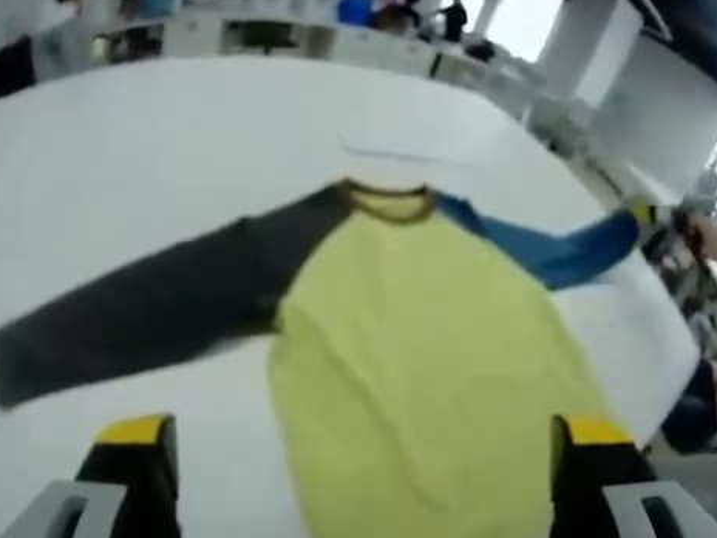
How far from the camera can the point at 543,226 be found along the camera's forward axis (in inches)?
20.48

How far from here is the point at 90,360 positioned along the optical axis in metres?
0.196

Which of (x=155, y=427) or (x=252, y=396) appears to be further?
(x=252, y=396)

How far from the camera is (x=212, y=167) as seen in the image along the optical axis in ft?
1.299

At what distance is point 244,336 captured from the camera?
0.847ft

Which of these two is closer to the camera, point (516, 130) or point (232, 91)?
point (232, 91)

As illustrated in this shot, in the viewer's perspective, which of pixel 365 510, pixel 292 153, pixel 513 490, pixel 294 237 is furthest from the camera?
pixel 292 153

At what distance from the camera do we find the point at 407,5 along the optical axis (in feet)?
10.939

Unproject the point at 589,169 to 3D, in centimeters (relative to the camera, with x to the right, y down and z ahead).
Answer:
(332.1, -147.9, 373.6)

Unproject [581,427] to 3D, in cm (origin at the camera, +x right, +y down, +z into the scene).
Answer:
(7.3, 5.1, 8.0)

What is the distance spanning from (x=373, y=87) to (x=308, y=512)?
0.894m

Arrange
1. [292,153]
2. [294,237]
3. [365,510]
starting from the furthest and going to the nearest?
[292,153] → [294,237] → [365,510]

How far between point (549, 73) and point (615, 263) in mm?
4558

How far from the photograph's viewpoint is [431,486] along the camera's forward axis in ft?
0.681

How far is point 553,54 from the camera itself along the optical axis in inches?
127.03

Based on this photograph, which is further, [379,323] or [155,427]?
[379,323]

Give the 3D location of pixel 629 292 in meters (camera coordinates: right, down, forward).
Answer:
(0.525, 0.040, 0.475)

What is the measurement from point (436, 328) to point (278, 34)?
3180mm

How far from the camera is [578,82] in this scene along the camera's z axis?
9.644ft

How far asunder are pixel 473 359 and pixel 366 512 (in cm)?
17.2

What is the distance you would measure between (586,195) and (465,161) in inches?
17.08

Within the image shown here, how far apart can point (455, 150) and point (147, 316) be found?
60.7 cm

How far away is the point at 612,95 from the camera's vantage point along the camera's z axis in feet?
10.458
